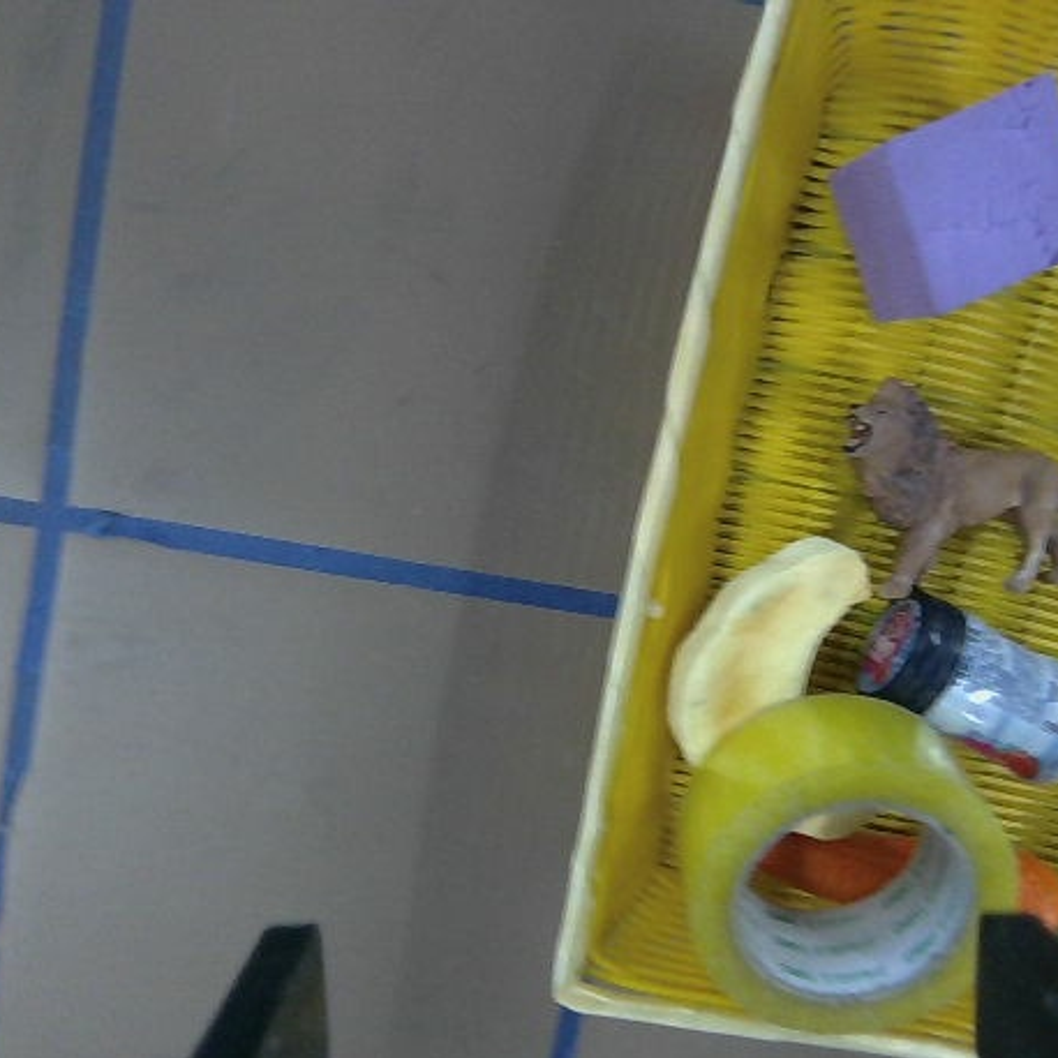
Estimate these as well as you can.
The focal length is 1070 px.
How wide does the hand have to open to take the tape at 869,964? 10.8 centimetres wide.
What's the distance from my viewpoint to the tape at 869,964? Close to 38.5 centimetres.
